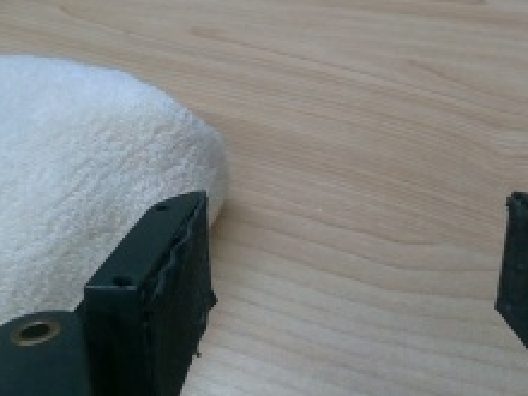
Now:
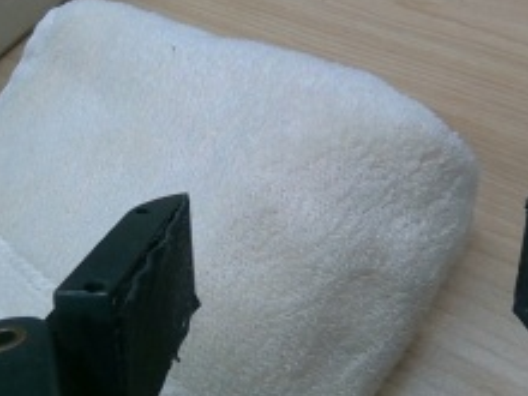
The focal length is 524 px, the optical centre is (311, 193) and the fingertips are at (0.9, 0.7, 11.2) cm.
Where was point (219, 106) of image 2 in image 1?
out of view
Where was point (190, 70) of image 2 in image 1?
out of view
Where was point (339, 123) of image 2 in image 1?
[80, 106]
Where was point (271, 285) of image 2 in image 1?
[6, 242]
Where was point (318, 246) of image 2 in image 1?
[54, 207]
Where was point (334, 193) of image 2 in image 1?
[72, 162]
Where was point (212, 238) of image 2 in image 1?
out of view
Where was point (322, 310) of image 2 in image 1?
[58, 261]
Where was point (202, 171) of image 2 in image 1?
out of view
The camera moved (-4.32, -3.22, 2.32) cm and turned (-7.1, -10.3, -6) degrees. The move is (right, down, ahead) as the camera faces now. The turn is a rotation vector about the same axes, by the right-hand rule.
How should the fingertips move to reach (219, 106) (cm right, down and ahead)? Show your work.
Same point in image 1: out of view, so can't triangulate
Estimated depth ~ 15.0 cm
Right of the camera = (x - centre x) * depth / focal length = (219 - 311) * 15.0 / 524 = -2.6 cm
Down from the camera = (y - centre y) * depth / focal length = (106 - 193) * 15.0 / 524 = -2.5 cm
Offset = (right, down, depth) - fingertips = (-2.6, -2.5, 15.0) - (0.9, 0.7, 11.2) = (-3.5, -3.2, 3.8) cm
Between the fingers? no
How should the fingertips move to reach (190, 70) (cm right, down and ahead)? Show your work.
Same point in image 1: out of view, so can't triangulate
Estimated depth ~ 16.1 cm
Right of the camera = (x - centre x) * depth / focal length = (190 - 311) * 16.1 / 524 = -3.7 cm
Down from the camera = (y - centre y) * depth / focal length = (70 - 193) * 16.1 / 524 = -3.8 cm
Offset = (right, down, depth) - fingertips = (-3.7, -3.8, 16.1) - (0.9, 0.7, 11.2) = (-4.6, -4.5, 4.9) cm
Between the fingers? no
